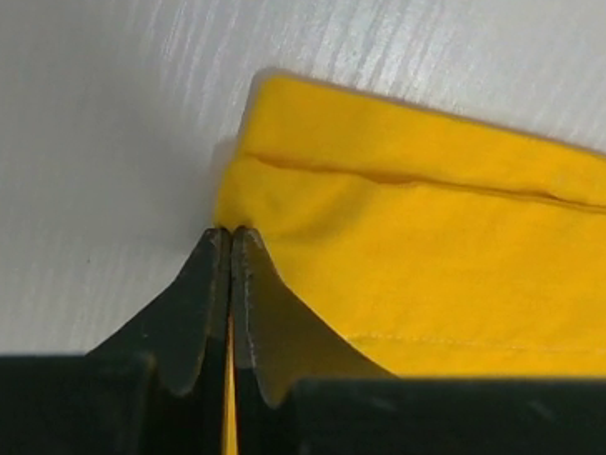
Query: Taking depth into account, what's the distance between the mat at x=485, y=275 and the surface at x=551, y=350?
Result: 38 mm
Query: Can you tell how far the mat at x=485, y=275 is from the camera?
Result: 177 mm
Query: From where this photo was taken, how far away is the surface at x=447, y=52?
Result: 143 mm
Query: How far from the surface at x=485, y=89 is the surface at x=87, y=365?
Result: 133 mm
Query: Could you tell me how far apart the surface at x=583, y=92 and the surface at x=447, y=52 really are?
Result: 37 mm
Query: From where this photo was taken, how far away is the surface at x=551, y=350?
Result: 197 mm
Query: the depth at the surface at x=485, y=89?
Result: 150 mm
